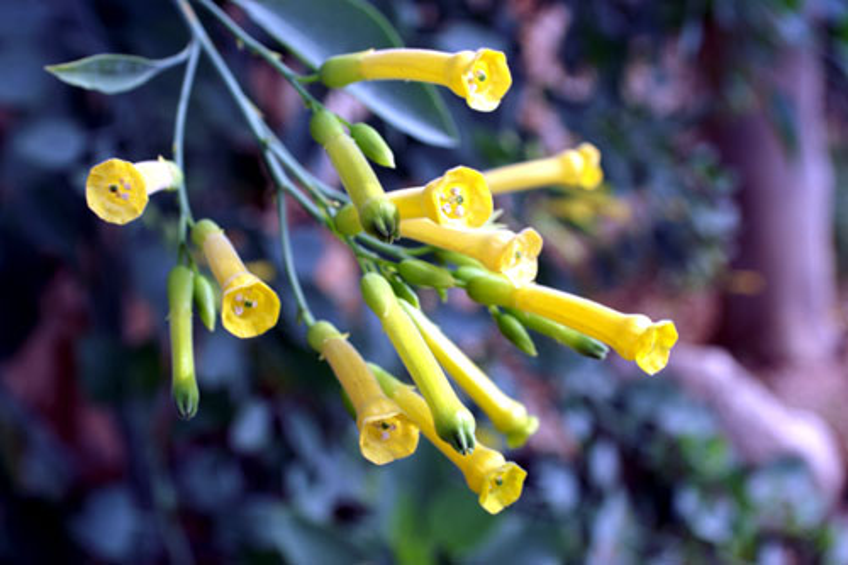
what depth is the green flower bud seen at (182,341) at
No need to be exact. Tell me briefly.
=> About 0.20 metres from the camera.
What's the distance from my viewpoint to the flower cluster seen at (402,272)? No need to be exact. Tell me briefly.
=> 0.21 metres.
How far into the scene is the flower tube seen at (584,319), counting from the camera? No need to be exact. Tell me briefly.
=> Roughly 0.20 metres.
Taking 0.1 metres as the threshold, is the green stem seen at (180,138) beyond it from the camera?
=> Yes
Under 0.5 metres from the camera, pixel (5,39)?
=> Yes
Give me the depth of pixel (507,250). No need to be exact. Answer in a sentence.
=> Its depth is about 0.19 metres.
